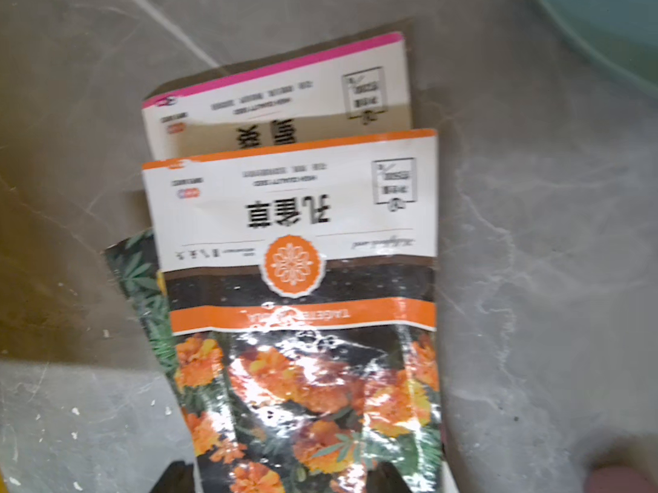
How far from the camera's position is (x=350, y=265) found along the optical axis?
16.7 cm

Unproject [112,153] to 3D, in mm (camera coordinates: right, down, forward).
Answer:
(-104, -41, 183)

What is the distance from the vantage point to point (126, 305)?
204mm

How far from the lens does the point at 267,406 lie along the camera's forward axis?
0.602 ft

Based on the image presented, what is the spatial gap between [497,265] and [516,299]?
1.5 centimetres

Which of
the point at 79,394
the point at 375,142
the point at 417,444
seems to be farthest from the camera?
the point at 79,394

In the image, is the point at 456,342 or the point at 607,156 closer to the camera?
the point at 607,156

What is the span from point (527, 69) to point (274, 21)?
3.68 inches

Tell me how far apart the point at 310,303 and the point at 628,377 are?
126 mm

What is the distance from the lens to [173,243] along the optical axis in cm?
16.7

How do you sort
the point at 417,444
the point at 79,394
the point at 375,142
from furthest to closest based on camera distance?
the point at 79,394, the point at 417,444, the point at 375,142

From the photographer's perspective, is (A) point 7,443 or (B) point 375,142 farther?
(A) point 7,443

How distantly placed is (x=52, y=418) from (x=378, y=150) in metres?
0.244

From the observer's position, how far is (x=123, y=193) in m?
0.188

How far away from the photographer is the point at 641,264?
0.167 meters

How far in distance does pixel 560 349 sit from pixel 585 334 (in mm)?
10

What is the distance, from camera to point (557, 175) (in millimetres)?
163

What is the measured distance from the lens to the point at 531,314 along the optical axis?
0.177 meters

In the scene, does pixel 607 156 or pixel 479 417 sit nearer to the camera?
pixel 607 156

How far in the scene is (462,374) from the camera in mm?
189

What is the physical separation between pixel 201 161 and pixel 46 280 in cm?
12.4

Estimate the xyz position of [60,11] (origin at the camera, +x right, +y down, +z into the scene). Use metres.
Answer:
(-0.121, -0.099, 0.168)

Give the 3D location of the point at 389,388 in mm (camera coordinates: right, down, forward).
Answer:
(25, 57, 180)
